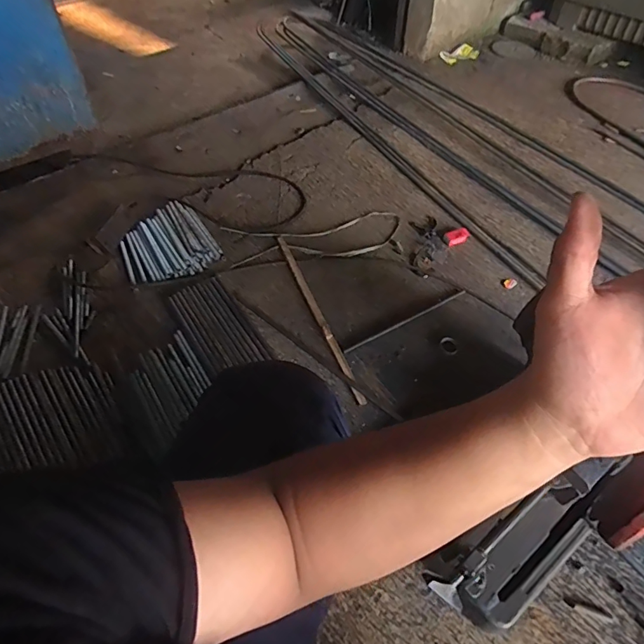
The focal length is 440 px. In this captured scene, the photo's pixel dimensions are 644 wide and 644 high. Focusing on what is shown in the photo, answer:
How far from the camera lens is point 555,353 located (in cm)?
22.9

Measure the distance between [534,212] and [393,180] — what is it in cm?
41.5

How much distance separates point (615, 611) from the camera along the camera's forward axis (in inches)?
27.70

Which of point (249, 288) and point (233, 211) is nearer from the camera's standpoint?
point (249, 288)

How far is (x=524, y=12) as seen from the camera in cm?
199.2

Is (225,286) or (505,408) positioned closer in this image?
(505,408)

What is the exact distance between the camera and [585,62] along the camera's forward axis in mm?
1803

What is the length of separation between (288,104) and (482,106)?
702mm

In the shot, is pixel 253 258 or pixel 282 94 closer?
pixel 253 258

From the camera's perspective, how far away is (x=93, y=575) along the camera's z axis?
0.602 feet

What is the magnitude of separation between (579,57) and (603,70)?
0.374 ft

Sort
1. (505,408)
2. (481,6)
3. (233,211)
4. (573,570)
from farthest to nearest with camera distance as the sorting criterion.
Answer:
1. (481,6)
2. (233,211)
3. (573,570)
4. (505,408)

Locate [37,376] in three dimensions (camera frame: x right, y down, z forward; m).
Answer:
(-0.587, 0.113, 0.918)

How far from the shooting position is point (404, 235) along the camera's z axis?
120.2 centimetres

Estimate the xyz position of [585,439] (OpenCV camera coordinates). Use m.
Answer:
(0.142, 0.063, 0.239)

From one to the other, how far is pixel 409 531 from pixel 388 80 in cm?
183.1

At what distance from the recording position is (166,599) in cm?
20.9

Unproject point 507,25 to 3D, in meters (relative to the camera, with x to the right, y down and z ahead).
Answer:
(0.805, -1.283, 1.926)

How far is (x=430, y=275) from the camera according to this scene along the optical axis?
1.131m

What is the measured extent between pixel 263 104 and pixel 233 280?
0.837 m

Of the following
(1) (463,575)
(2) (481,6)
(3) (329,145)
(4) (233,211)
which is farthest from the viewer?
(2) (481,6)

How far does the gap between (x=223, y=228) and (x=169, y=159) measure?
405mm

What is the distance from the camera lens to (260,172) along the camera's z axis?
1.352 metres
